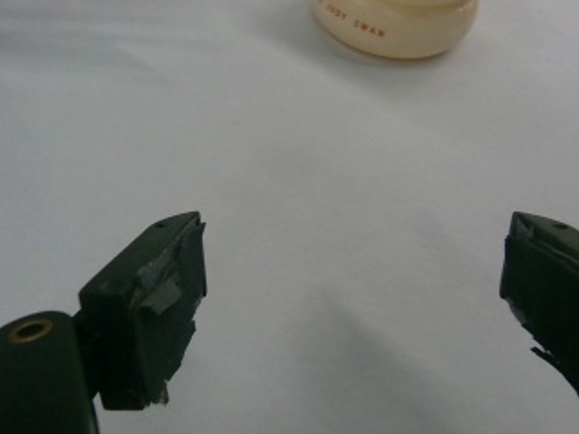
Which of these two is further from the camera: the spot at pixel (x=120, y=93), the spot at pixel (x=317, y=349)?
=> The spot at pixel (x=120, y=93)
Which is more close to camera, the spot at pixel (x=275, y=64) or the spot at pixel (x=47, y=344)?
=> The spot at pixel (x=47, y=344)
Range to the spot at pixel (x=37, y=198)?
=> 16.6 centimeters
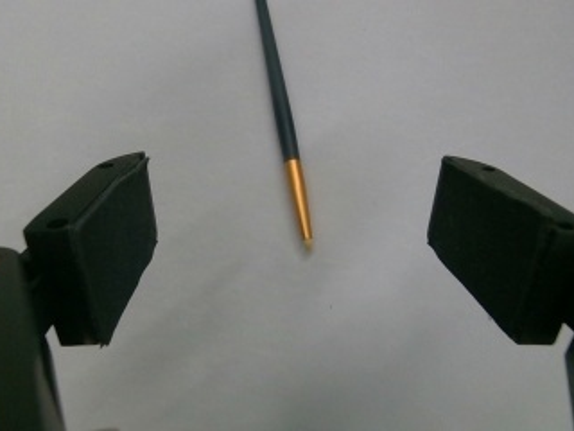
Which of these two is further from the camera: the spot at pixel (x=232, y=49), the spot at pixel (x=164, y=378)?
=> The spot at pixel (x=232, y=49)
Which is more close to camera, the spot at pixel (x=521, y=279) or the spot at pixel (x=147, y=131)?
=> The spot at pixel (x=521, y=279)
Range to the spot at pixel (x=234, y=360)?
=> 14.9 centimeters
